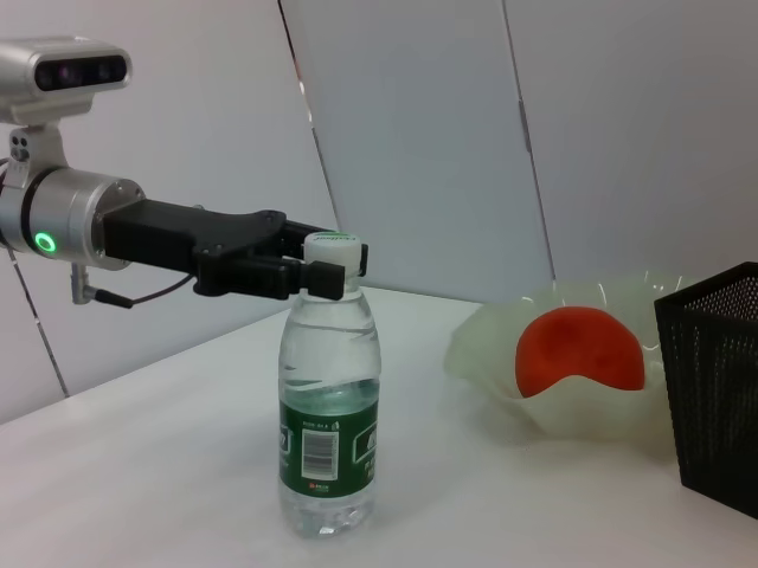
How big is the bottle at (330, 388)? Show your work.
Physical span ≈ 18.3 cm
Endpoints: (330, 232), (330, 535)
Span in pixels = 535 − 232 = 303 px
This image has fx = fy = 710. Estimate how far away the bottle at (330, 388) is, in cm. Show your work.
Distance = focal length × physical span ÷ span in pixels = 710 × 18.3 ÷ 303 = 42.9 cm
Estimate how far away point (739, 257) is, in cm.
52.8
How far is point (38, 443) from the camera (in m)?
0.708
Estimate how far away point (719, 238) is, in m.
0.535
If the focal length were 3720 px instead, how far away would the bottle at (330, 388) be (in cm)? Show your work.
Distance = focal length × physical span ÷ span in pixels = 3720 × 18.3 ÷ 303 = 224.7 cm
